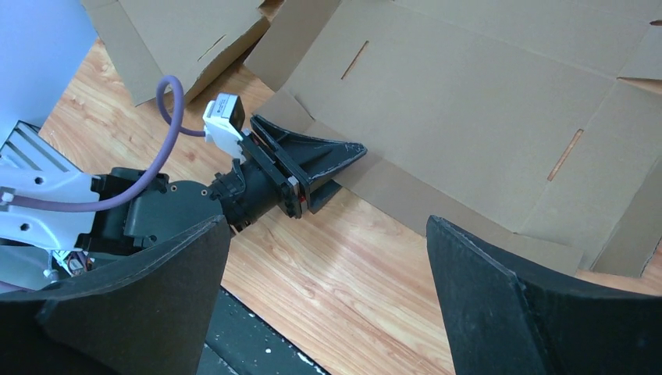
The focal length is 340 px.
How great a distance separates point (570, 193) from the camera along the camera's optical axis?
315 mm

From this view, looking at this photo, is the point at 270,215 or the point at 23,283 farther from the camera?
the point at 23,283

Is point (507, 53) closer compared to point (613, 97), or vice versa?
point (613, 97)

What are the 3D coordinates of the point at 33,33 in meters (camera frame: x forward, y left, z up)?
(0.586, 0.519, 0.269)

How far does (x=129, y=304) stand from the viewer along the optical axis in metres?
0.077

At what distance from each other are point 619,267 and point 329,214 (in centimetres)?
27.5

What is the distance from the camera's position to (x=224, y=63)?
0.450 m

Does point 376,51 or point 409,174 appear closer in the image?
point 409,174

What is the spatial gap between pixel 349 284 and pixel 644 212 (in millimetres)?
279

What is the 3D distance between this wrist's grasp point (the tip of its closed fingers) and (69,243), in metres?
0.222

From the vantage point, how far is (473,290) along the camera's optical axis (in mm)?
101

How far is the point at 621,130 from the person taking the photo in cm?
31.3

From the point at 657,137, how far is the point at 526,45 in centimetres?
14.9

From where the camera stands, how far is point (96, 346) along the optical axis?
66mm

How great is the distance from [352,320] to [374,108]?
0.790 ft

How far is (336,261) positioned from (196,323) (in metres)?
0.268

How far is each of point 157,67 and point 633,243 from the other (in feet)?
2.118

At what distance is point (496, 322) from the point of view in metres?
0.087

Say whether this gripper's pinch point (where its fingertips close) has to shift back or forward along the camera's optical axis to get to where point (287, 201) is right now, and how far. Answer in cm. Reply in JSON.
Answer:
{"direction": "forward", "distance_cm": 18.0}

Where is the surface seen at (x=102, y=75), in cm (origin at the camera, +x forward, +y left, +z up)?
(58.5, 39.7, 19.4)

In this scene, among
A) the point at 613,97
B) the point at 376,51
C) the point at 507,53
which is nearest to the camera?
the point at 613,97

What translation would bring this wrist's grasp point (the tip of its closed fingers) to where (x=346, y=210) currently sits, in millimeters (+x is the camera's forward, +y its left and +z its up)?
(235, -27, -10)

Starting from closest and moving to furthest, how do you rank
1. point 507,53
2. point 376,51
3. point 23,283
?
1. point 507,53
2. point 376,51
3. point 23,283

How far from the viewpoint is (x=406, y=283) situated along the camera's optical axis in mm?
345

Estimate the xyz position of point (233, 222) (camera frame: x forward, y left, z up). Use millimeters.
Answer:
(317, 89, -35)

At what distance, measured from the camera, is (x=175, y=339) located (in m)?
0.099

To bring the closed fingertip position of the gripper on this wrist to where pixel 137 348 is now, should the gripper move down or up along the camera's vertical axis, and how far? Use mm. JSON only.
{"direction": "down", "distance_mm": 21}
